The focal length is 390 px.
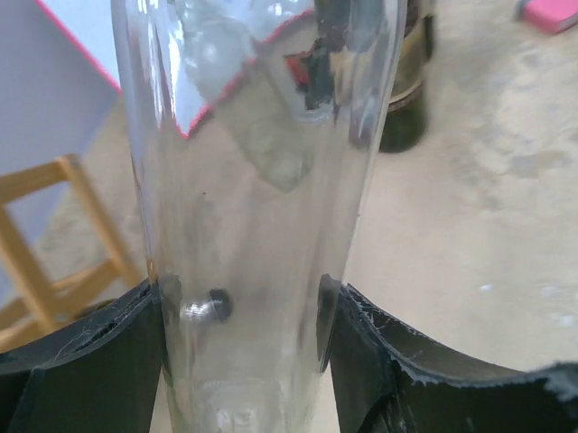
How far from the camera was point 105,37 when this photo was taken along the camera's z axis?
483mm

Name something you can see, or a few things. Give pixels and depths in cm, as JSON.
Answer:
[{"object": "wine bottle", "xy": [405, 124], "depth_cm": 37.9}]

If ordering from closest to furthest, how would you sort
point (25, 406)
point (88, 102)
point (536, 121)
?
point (25, 406)
point (536, 121)
point (88, 102)

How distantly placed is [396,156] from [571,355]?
0.230m

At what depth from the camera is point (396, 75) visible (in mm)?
327

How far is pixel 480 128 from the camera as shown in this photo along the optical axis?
40.1cm

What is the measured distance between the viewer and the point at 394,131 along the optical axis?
1.268ft

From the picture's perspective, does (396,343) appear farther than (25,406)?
Yes

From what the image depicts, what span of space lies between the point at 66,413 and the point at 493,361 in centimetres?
32.9

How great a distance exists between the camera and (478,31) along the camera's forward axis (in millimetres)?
452

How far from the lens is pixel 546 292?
0.321 metres

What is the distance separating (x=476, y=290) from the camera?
1.112 feet

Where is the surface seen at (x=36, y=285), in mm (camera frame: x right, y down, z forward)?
(-184, 50, 270)

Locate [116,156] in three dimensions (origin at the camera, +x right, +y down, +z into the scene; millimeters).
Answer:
(-270, -93, 590)

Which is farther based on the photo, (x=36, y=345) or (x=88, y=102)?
(x=88, y=102)

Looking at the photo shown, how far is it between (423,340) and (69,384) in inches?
2.85

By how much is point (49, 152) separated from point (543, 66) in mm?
658

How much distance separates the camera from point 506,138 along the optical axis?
15.23 inches
